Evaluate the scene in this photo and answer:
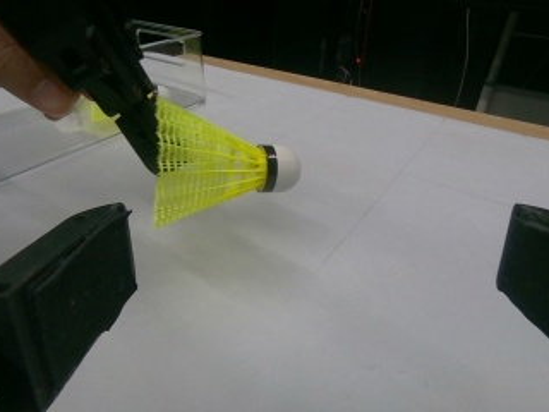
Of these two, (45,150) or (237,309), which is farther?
(45,150)

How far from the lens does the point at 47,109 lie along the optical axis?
0.578 feet

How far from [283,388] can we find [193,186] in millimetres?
103

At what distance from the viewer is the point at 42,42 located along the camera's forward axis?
6.25 inches

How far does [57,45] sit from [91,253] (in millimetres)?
131

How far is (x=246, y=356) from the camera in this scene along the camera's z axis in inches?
6.81

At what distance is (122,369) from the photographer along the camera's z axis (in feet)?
0.549

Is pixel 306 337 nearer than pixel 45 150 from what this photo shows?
Yes

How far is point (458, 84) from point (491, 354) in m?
1.343

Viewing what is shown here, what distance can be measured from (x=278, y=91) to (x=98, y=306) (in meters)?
0.432

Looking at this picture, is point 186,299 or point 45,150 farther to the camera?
point 45,150

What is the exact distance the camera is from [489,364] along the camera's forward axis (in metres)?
0.169

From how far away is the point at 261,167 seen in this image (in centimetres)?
20.9

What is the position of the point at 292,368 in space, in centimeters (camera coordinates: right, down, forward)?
(0.8, 7.3, 16.8)

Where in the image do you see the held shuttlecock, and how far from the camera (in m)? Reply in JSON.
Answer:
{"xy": [213, 162], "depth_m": 0.192}

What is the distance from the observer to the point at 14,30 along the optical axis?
0.510 feet

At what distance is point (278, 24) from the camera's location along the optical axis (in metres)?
1.364

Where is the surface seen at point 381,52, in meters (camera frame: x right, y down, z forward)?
(0.409, -0.585, 1.404)
